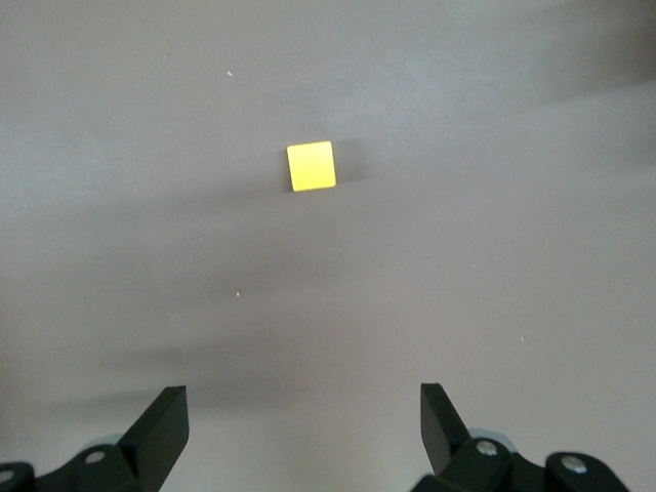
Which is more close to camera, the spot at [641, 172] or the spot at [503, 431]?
the spot at [641, 172]
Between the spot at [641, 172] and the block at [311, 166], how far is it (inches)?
15.7 in
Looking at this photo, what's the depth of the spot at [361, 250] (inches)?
20.1 in
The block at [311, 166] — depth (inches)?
17.4 in
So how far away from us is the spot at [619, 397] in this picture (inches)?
21.9 in
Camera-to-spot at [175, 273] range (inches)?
20.7 in
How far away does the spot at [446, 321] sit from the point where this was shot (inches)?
21.0 in
